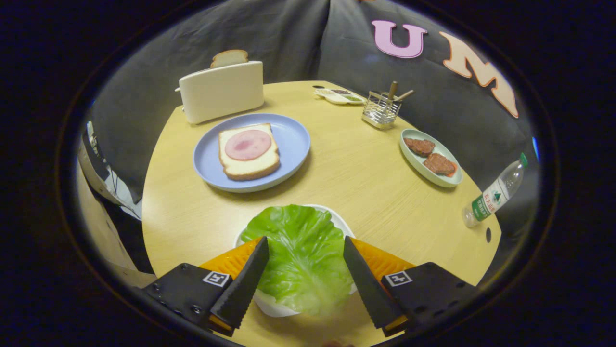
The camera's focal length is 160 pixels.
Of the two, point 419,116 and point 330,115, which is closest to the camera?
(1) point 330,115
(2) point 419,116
(1) point 330,115
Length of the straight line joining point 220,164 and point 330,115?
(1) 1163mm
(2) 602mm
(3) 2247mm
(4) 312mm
(4) 312mm
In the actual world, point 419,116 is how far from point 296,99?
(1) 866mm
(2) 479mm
(2) 479mm
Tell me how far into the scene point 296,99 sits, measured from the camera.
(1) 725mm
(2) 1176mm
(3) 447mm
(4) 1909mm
(3) 447mm
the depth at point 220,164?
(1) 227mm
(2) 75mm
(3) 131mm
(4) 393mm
(1) 227mm
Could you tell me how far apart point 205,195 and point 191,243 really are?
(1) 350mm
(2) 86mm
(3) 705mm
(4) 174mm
(2) 86mm
